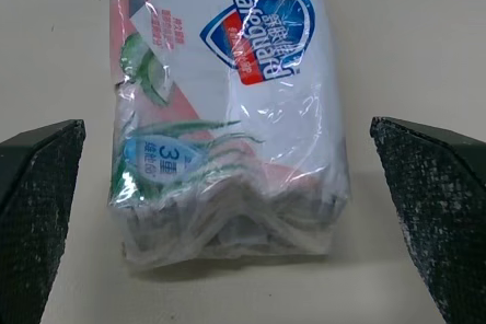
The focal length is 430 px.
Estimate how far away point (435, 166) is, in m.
0.077
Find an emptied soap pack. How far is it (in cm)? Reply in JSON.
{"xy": [230, 151], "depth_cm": 9.2}
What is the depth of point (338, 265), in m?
0.109
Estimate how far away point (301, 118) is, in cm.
9.6
